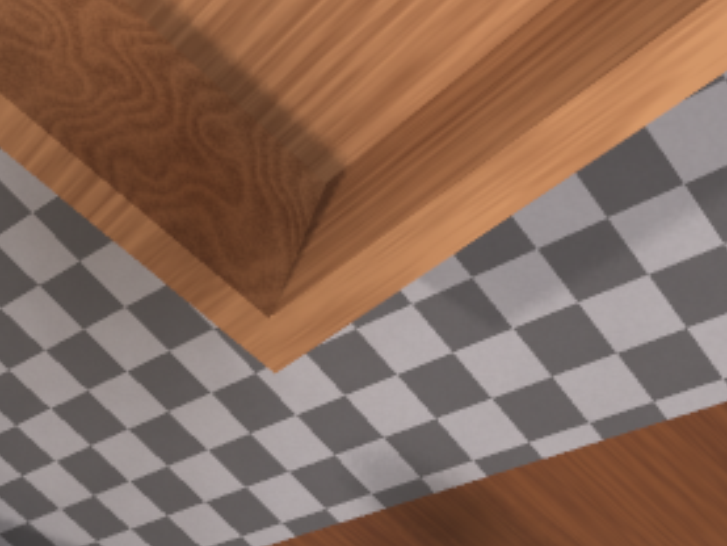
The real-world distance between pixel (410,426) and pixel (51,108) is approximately 3 in.
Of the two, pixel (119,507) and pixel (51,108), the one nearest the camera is pixel (51,108).
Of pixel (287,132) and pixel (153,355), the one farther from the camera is pixel (153,355).
